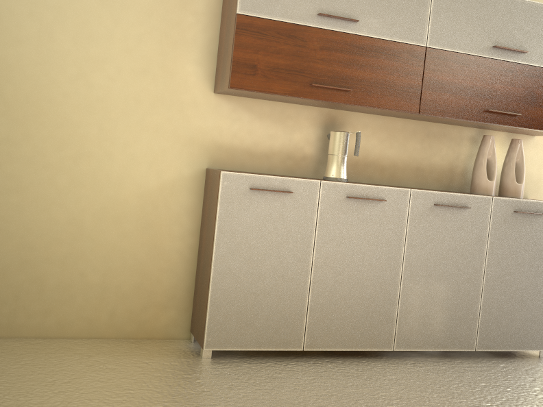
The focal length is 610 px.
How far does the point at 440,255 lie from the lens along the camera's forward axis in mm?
3718

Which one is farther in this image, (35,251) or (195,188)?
(195,188)

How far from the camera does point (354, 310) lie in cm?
356

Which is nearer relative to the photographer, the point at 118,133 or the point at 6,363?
the point at 6,363

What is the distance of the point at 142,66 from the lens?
11.0ft

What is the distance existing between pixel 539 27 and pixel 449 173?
106 centimetres

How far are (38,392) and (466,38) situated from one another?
2.99m

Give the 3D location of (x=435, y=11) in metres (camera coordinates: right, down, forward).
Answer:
(0.96, -1.12, 3.55)

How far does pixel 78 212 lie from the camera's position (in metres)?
3.32

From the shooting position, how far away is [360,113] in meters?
3.83

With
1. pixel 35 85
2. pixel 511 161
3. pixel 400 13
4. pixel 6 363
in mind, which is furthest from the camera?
pixel 511 161

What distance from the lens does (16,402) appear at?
2.50m

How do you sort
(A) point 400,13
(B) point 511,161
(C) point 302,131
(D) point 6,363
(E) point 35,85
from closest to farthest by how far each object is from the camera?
(D) point 6,363 → (E) point 35,85 → (A) point 400,13 → (C) point 302,131 → (B) point 511,161

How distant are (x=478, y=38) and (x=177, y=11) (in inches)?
70.7

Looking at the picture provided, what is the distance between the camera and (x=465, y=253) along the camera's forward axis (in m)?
3.77

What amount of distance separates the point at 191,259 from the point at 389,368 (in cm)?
128

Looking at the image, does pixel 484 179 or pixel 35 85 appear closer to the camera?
pixel 35 85

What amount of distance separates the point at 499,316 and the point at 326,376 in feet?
4.39

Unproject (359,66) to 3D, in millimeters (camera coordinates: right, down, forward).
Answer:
(496, -772, 3422)

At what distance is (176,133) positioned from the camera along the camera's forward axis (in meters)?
3.46

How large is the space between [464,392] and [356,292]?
0.76 meters

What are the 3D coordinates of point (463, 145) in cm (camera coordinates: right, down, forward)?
(128, -39, 411)

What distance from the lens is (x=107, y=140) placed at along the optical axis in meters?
3.33
